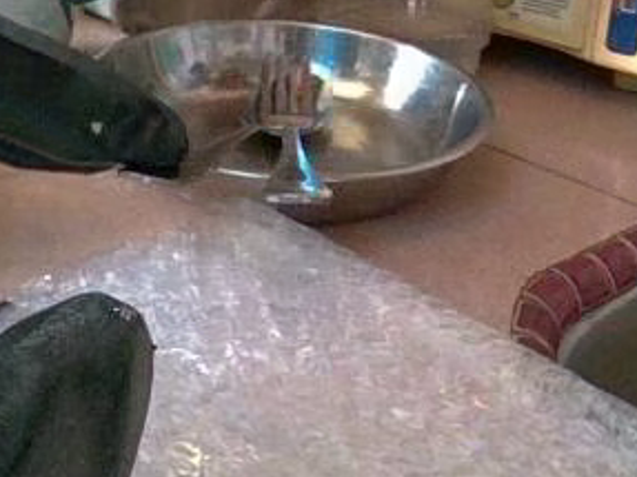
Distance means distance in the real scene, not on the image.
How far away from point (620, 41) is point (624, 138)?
0.177 feet

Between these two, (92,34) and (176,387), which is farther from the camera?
(92,34)

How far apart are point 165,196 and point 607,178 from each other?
184mm

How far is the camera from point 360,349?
8.75 inches

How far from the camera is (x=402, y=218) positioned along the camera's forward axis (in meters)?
0.334

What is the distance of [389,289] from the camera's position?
0.818 ft

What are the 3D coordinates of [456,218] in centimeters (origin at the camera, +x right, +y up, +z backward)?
(5.2, 0.7, -33.6)

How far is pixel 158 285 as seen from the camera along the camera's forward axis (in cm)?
25.9

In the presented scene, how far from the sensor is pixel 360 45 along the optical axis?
0.426 metres

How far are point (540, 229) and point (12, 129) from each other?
0.610 ft

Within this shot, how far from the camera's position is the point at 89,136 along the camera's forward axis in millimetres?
268

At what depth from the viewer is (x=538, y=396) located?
201 mm

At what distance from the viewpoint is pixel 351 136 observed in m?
0.393

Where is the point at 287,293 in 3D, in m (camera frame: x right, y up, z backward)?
(-0.008, -0.016, -0.250)

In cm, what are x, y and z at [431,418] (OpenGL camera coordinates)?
(2.5, -4.0, -19.6)

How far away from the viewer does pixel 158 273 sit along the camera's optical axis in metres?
0.264

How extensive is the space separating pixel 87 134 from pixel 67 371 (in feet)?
0.645

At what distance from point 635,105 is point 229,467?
34.9 cm

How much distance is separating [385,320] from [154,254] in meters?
0.082
